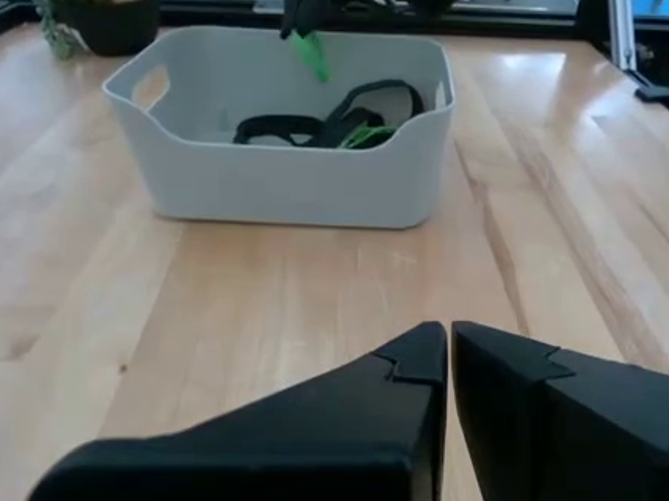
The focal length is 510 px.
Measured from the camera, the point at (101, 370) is 243 mm away.
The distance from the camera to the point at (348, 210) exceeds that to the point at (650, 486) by 270 mm.
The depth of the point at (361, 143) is 341 mm.
